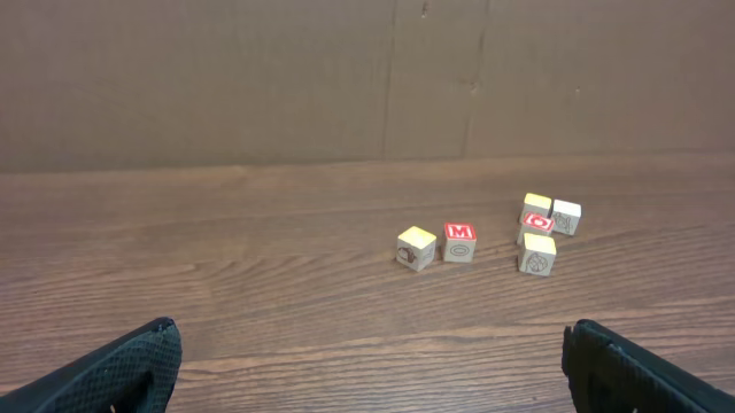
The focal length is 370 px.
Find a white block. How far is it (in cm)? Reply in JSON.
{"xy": [461, 235], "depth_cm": 39.0}
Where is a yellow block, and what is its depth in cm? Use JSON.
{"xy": [536, 242], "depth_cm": 38.5}
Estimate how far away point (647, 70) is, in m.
0.651
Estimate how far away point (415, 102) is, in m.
0.608
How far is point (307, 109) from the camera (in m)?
0.586
